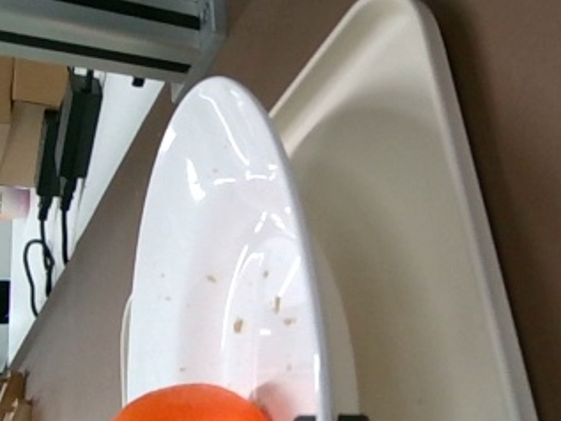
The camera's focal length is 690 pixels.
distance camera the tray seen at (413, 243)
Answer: About 21 centimeters.
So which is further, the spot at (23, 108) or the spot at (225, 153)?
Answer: The spot at (23, 108).
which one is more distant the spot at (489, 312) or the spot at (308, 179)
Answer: The spot at (308, 179).
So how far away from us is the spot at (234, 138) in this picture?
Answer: About 24 centimeters.
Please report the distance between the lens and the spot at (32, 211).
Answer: About 124 centimeters.
